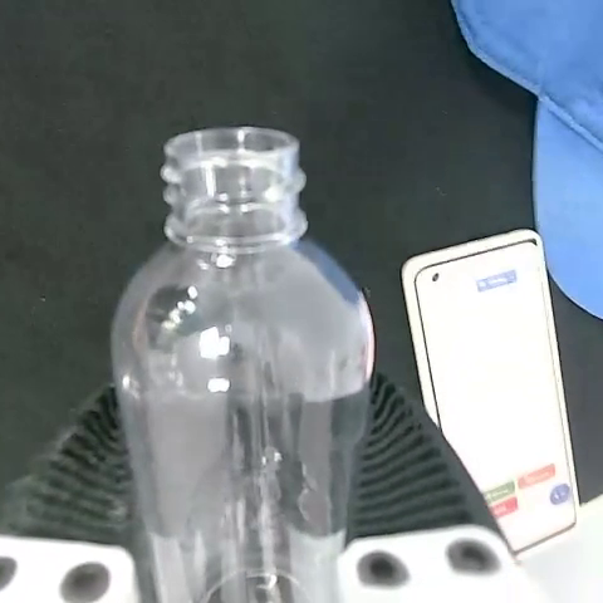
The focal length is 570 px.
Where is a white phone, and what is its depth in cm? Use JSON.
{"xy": [488, 378], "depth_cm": 27.2}
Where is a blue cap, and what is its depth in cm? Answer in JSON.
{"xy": [601, 140], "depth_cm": 27.6}
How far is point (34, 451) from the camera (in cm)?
21.7
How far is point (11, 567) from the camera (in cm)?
7.6
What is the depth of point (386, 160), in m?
0.252
